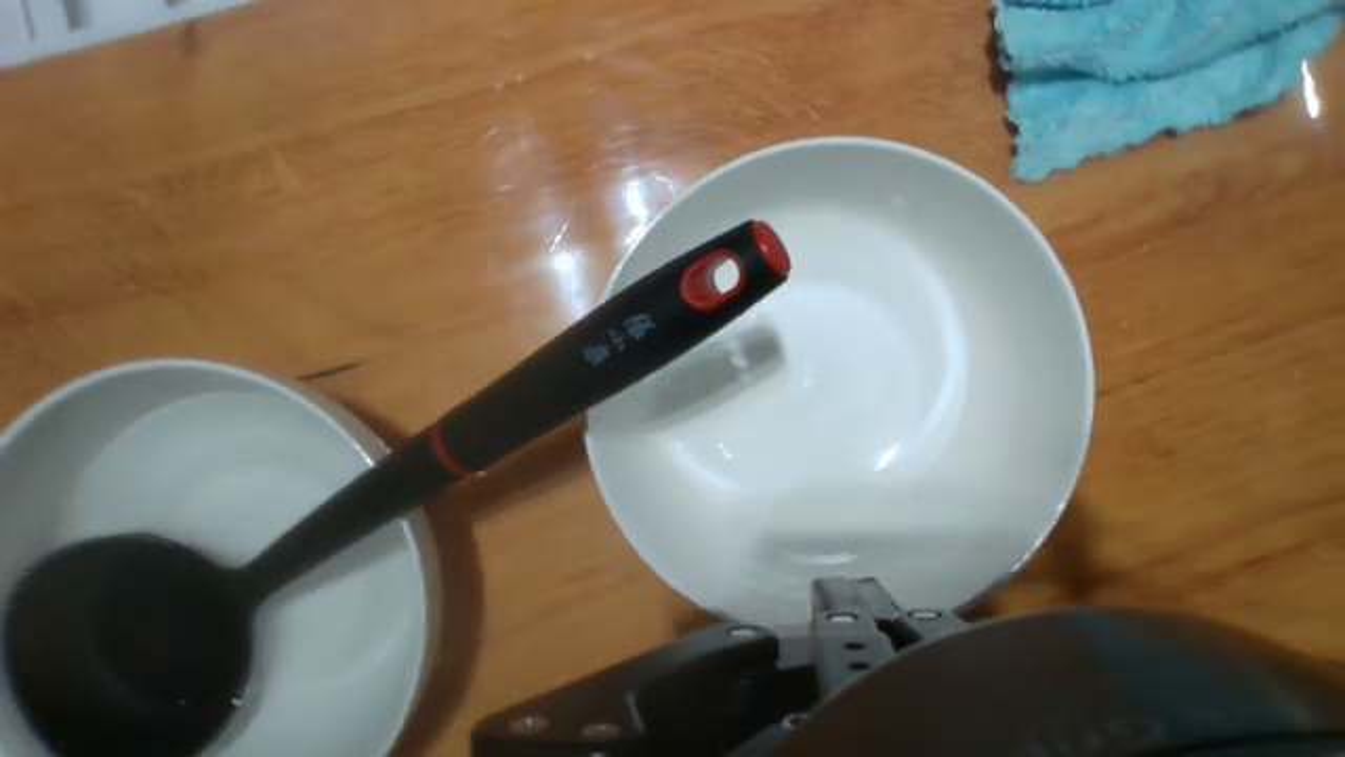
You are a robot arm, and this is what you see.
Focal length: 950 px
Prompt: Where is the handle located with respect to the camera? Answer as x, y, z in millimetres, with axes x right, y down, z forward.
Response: (-8, -18, 271)

